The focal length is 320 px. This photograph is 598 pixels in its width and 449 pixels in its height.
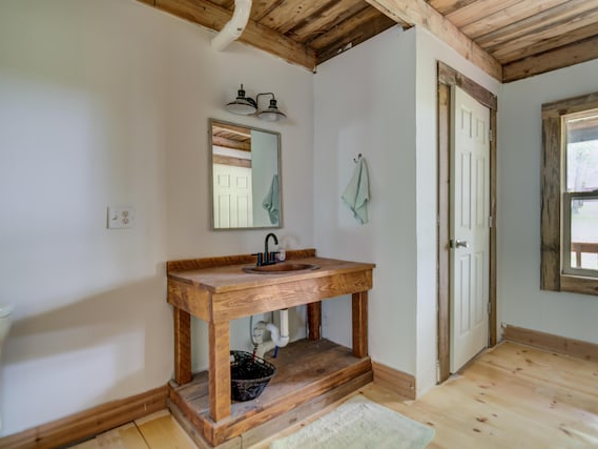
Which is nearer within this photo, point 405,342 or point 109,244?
point 109,244

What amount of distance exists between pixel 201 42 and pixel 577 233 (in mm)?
3189

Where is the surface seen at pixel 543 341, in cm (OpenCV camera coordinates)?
(207, 99, 276)

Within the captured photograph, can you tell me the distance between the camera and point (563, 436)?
5.46ft

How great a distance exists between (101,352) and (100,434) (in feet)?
1.35

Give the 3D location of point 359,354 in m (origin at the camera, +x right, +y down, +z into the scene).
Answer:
(0.42, 0.91, 2.26)

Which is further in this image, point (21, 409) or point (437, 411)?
point (437, 411)

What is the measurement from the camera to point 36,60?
155cm

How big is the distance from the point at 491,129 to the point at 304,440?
2.73m

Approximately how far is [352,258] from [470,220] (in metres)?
0.96

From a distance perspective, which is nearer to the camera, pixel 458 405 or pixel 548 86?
pixel 458 405

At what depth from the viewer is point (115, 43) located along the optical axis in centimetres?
176

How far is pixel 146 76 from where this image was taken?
186 centimetres

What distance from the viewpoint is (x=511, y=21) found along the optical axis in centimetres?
227

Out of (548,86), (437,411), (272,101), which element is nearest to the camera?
(437,411)

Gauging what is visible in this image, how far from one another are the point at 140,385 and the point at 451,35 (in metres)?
3.02

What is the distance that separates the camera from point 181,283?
179 cm

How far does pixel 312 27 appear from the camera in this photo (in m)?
2.36

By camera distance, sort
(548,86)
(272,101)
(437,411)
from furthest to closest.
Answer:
(548,86), (272,101), (437,411)

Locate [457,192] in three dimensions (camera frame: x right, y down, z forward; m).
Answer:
(1.12, -0.22, 2.31)

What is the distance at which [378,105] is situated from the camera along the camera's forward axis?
2216mm

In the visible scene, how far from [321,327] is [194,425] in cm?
125

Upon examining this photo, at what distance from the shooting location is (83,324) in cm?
167
